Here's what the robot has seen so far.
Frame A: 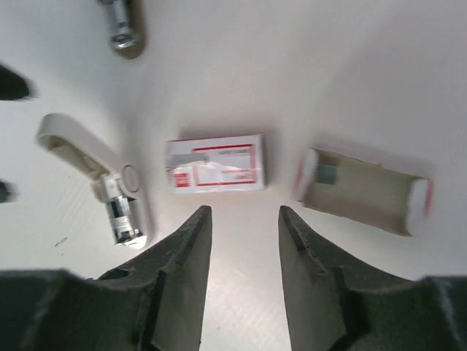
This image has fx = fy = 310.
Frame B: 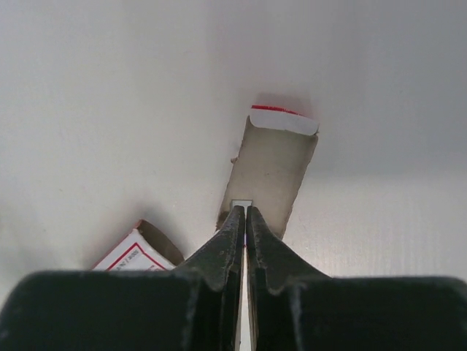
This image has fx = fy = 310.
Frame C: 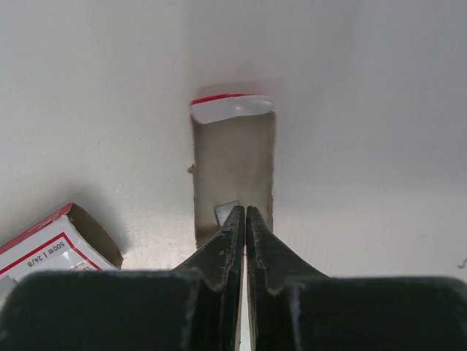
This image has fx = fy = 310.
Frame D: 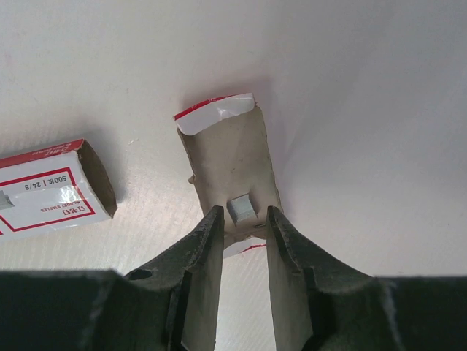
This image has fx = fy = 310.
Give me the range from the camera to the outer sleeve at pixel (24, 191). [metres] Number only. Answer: 0.143
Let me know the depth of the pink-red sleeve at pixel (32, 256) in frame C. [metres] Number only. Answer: 0.144
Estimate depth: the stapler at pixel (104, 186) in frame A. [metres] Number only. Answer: 0.230
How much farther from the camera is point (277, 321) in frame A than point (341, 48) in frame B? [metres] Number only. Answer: 0.063
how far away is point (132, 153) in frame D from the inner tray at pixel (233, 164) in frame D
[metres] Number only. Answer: 0.050
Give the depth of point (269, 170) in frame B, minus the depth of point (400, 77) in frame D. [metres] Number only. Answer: 0.029
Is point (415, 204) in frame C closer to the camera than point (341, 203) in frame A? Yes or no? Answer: yes
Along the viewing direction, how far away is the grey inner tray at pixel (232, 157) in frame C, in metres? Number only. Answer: 0.154
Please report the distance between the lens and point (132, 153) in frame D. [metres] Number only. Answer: 0.155
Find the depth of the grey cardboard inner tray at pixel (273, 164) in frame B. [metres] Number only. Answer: 0.168
